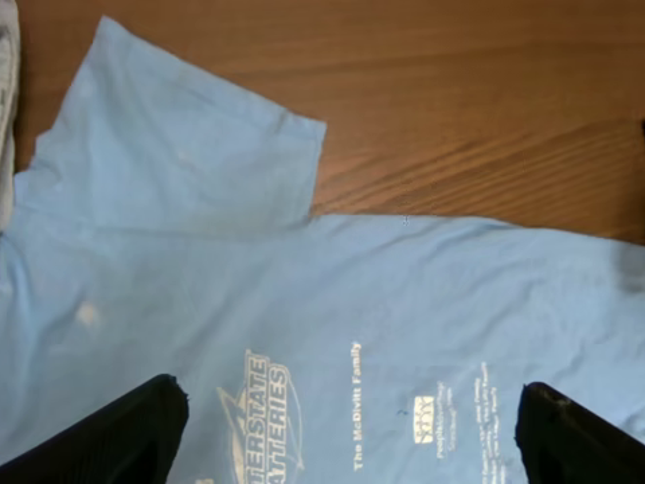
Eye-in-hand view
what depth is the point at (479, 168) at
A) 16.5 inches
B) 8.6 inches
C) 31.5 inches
A
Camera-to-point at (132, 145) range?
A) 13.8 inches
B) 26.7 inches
A
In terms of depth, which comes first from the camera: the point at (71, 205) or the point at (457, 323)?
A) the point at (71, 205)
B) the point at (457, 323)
A
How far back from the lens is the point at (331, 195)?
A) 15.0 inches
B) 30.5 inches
A
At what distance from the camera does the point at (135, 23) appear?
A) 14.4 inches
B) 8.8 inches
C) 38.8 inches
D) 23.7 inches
A
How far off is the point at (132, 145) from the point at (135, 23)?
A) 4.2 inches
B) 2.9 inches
A
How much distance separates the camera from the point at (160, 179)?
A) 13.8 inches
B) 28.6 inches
A
